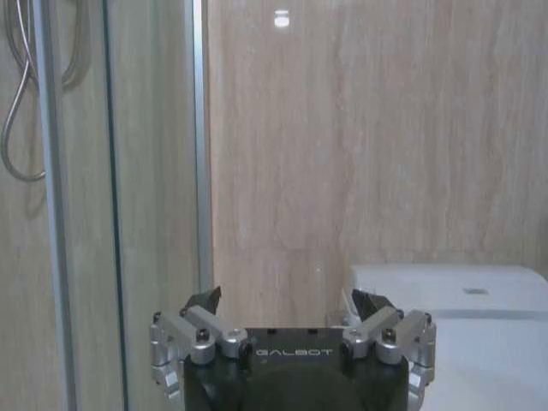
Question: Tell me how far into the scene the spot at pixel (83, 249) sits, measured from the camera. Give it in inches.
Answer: 12.4

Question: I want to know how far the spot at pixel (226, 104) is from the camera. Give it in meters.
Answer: 0.693

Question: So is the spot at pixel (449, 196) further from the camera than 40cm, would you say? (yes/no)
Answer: Yes

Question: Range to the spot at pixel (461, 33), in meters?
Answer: 0.658

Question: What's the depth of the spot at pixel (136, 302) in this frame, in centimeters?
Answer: 43.3

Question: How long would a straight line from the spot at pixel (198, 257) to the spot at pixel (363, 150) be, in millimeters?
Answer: 450

